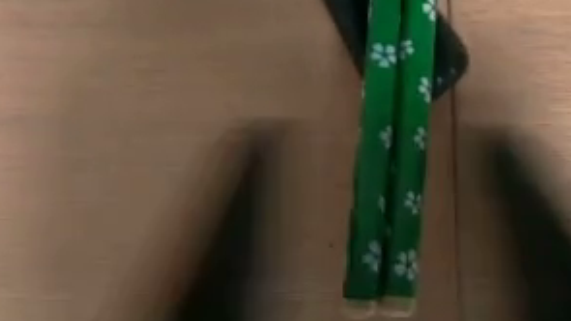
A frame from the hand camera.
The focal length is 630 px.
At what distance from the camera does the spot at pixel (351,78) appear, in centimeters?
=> ~16.7 centimeters
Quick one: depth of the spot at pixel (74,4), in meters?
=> ~0.171 meters
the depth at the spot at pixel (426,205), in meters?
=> ~0.162 meters
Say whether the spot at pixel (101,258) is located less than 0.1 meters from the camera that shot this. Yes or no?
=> No
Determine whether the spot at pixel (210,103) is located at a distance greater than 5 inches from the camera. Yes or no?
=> Yes
